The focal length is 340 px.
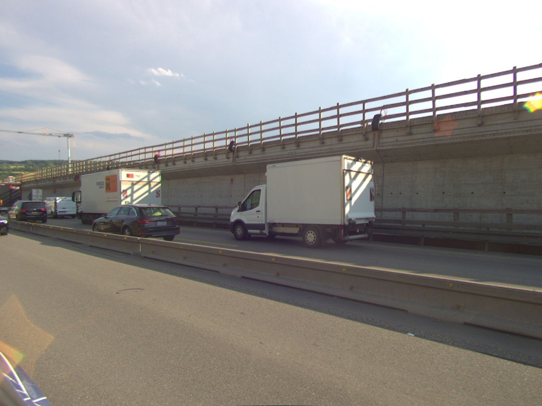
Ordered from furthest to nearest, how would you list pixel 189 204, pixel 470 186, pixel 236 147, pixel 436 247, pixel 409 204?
pixel 189 204 > pixel 236 147 > pixel 409 204 > pixel 470 186 > pixel 436 247

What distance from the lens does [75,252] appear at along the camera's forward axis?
10695mm

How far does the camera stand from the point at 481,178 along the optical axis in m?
13.4

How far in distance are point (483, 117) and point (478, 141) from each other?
2.86ft

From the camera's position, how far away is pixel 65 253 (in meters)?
10.6

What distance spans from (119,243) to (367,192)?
7852 millimetres

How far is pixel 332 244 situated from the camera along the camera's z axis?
414 inches

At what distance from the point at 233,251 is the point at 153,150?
72.3ft

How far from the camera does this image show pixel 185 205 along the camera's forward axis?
28.0m

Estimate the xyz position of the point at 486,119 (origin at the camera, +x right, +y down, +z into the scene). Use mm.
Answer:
(8084, -3030, 12441)

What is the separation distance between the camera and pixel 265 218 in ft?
40.5

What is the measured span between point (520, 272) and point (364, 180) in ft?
15.5

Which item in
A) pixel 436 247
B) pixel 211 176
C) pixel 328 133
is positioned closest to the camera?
pixel 436 247

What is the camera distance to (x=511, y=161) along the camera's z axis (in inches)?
503

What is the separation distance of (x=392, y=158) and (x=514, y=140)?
4818mm

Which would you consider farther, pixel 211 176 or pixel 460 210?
pixel 211 176

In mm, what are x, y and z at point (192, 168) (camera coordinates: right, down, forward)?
(-5869, -2504, 25551)

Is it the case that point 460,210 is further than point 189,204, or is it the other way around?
point 189,204

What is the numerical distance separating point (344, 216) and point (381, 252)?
4.98ft

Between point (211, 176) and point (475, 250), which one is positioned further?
point (211, 176)

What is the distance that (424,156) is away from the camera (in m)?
14.7

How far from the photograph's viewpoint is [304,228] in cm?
1177

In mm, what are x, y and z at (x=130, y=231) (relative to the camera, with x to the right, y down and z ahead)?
(-4891, 968, 11955)
